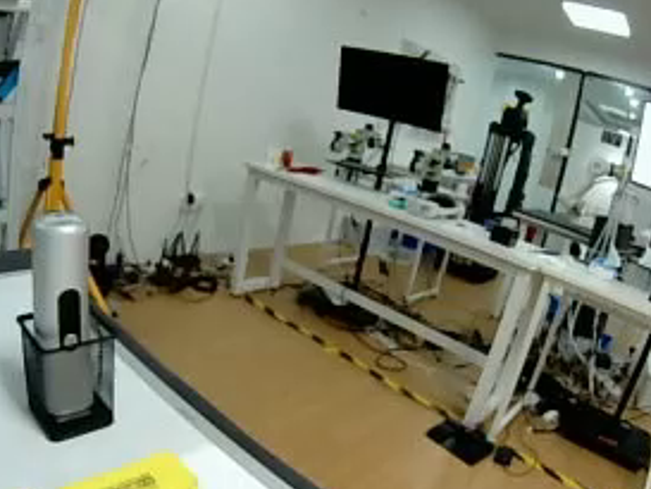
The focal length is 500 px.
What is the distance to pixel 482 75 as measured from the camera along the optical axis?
17.688 feet

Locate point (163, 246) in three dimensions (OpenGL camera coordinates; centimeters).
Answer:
(-98.8, -0.4, -296.4)

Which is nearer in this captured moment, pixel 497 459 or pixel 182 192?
pixel 497 459

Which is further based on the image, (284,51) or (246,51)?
(284,51)

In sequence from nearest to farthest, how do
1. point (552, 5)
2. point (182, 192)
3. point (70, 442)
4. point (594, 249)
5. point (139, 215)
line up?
point (70, 442) < point (594, 249) < point (139, 215) < point (182, 192) < point (552, 5)

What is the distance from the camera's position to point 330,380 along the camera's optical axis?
2109mm

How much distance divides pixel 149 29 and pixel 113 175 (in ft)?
2.730

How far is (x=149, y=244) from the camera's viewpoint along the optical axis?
2.887 meters

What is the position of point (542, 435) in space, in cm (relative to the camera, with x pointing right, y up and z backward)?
(95.6, -81.8, -194.1)

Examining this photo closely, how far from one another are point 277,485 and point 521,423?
1937mm

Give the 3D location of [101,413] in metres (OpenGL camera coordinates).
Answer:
(-0.212, -0.156, -0.421)

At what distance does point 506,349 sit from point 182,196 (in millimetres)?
2068

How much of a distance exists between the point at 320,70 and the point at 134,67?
148.0 cm

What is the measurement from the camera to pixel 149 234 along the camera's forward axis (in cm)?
286.9

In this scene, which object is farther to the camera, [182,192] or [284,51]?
[284,51]

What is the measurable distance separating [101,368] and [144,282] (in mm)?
2448

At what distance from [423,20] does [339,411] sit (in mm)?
3737

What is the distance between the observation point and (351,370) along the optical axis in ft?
7.322

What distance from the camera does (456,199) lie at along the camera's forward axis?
2.181m

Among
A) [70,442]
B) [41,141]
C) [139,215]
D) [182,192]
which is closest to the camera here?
[70,442]

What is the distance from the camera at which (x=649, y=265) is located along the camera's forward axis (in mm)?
1612

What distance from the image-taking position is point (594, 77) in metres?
4.890

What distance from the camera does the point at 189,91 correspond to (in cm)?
280.2
